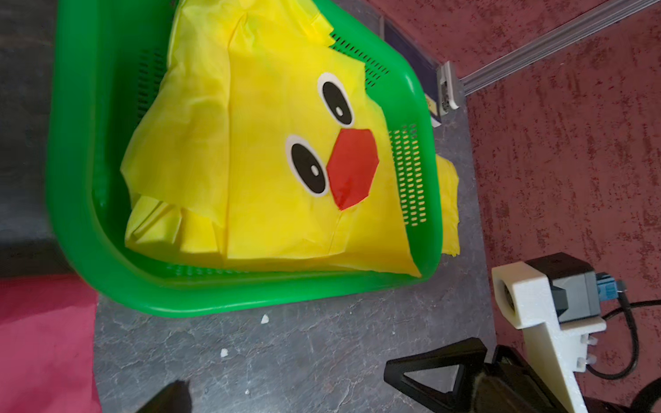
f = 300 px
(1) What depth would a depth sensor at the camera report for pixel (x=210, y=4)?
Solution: Along the camera's viewing axis, pixel (x=210, y=4) is 235 millimetres out.
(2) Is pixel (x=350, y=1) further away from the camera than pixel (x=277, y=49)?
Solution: Yep.
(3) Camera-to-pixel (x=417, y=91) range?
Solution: The range from the camera to pixel (x=417, y=91) is 413 millimetres.
